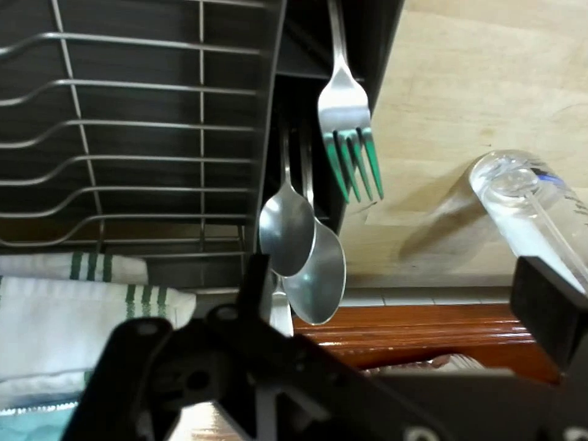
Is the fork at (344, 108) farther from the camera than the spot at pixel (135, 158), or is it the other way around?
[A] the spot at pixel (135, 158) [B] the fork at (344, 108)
[A]

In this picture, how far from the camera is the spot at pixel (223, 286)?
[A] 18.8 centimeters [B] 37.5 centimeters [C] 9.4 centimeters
[B]

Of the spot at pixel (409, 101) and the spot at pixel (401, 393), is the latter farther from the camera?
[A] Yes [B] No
[B]

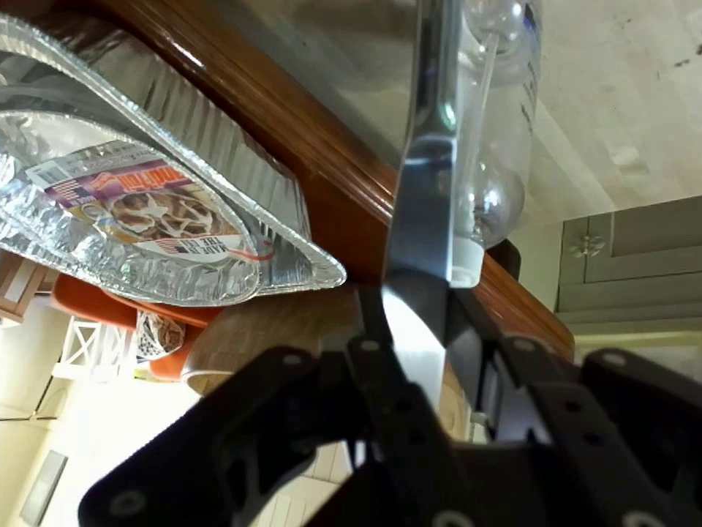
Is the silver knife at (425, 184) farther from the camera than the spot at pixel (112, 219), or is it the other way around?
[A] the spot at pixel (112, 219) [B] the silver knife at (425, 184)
[A]

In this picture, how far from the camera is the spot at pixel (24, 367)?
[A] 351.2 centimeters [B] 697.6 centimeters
[A]

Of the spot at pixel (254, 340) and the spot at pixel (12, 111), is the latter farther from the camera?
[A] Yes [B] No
[B]

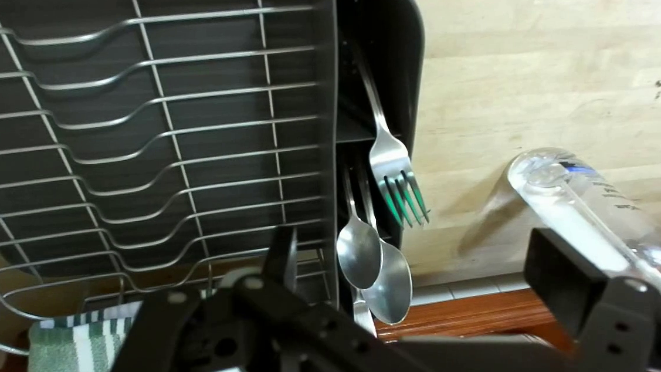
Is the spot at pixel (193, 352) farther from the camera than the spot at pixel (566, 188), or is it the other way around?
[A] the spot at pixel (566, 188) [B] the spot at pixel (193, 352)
[A]

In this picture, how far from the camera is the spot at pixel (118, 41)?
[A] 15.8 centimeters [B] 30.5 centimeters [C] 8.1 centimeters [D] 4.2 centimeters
[B]

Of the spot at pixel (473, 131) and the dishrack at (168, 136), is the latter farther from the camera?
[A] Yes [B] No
[B]

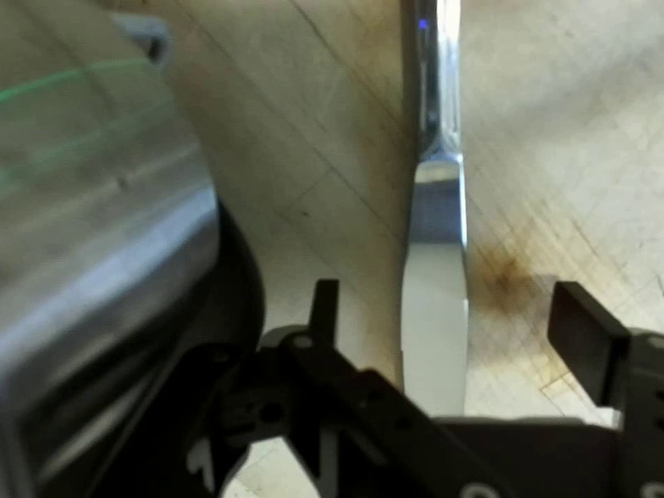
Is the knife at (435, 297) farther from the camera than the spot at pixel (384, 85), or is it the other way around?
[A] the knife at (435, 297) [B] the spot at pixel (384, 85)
[A]

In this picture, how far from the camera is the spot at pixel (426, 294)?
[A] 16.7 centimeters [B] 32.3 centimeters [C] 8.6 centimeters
[A]

